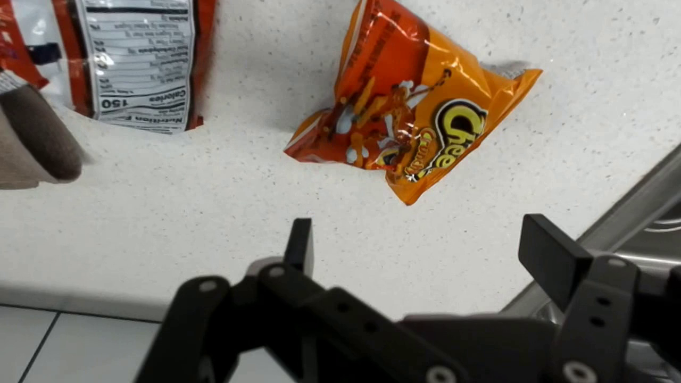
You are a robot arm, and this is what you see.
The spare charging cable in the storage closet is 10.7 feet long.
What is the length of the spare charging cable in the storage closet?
The spare charging cable is 10.7 feet long.

For this image, is the surface at 254,81 less than 60 cm away from the camera?
Yes

How far into the scene is the surface at 629,153, counting from the camera (cm)? No need to be exact.
About 27 cm

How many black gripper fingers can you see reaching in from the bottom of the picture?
Two gripper fingers

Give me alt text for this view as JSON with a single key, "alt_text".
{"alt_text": "A robot gripper above a pale speckled counter with snack packets on it, next to a metal sink"}

The point at 95,351 is how far from the camera (cm)? No need to be exact.
About 57 cm

Which is farther out, the surface at 407,126 or the surface at 414,243?
The surface at 414,243

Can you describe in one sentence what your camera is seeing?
Snack bags, one of them an orange Cheetos bag, lie on a white speckled countertop beside a metal sink, with black gripper fingers in the foreground.

